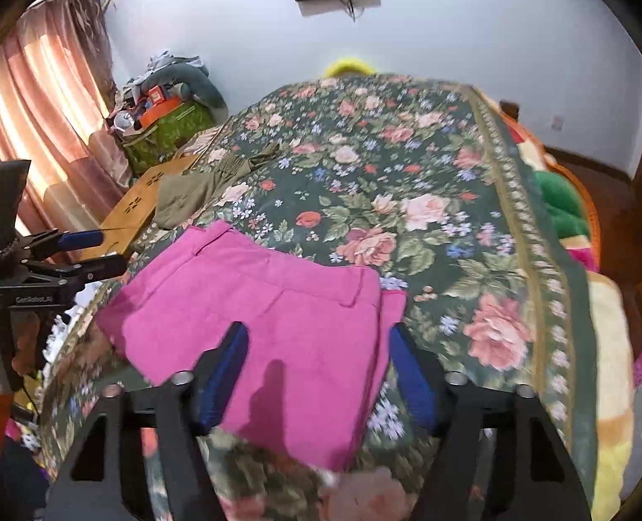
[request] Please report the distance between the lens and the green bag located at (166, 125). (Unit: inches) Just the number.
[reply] 47.3
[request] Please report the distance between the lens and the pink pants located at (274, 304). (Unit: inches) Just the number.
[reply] 7.8
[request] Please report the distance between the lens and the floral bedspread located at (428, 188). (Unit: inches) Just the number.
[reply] 11.7
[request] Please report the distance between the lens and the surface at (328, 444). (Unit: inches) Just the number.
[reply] 4.6
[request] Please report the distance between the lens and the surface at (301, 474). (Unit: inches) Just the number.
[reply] 4.3
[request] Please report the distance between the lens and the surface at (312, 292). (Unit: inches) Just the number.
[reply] 8.1
